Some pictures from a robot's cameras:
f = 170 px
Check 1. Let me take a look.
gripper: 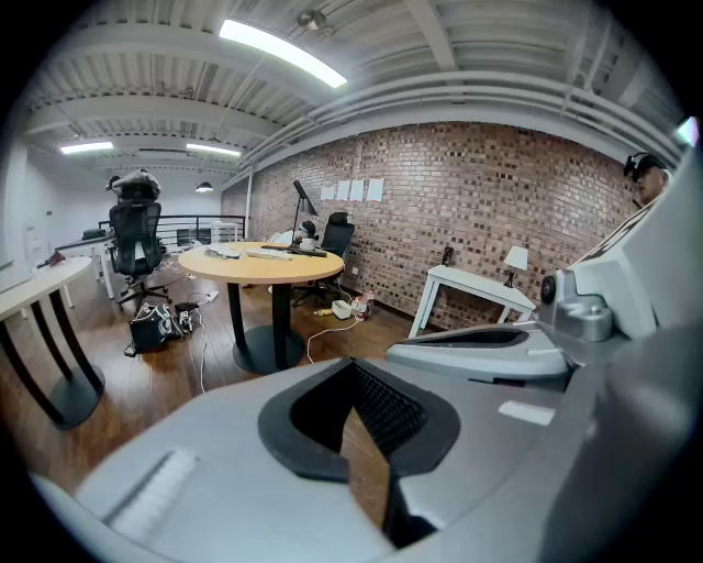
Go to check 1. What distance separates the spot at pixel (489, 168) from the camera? 1.21 m.
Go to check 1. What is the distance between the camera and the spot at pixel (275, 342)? 1.00 m.
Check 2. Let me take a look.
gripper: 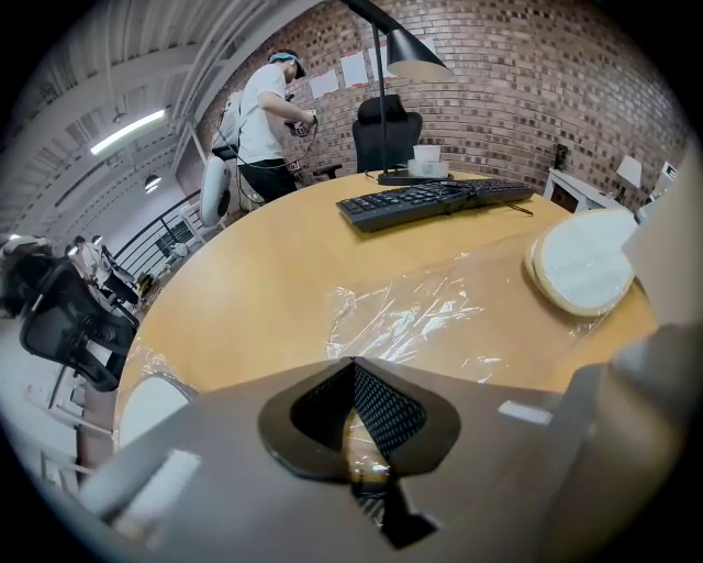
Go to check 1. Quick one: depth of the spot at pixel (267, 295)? 2.12 m.
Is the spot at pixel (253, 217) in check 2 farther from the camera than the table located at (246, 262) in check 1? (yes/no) No.
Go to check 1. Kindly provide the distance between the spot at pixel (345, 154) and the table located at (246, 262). 2.45 m.
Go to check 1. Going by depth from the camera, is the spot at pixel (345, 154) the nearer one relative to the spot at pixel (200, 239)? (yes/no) Yes.
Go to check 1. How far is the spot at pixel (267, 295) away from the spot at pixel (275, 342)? 1.31 m.
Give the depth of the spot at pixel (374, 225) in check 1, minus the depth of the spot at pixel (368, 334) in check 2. 2.02 m.
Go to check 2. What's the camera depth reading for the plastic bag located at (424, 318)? 0.12 m.
